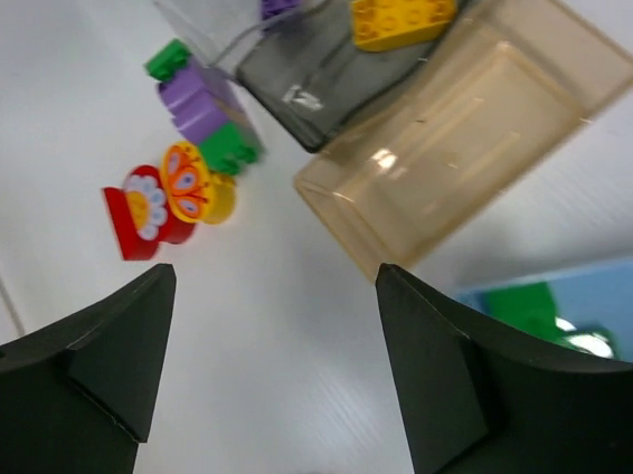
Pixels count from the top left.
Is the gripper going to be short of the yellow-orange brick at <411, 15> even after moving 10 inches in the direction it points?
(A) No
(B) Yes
(A)
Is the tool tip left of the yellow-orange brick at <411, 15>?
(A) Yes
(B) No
(A)
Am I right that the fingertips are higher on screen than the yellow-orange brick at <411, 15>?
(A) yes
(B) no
(B)
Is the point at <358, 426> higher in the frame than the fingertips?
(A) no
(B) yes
(A)
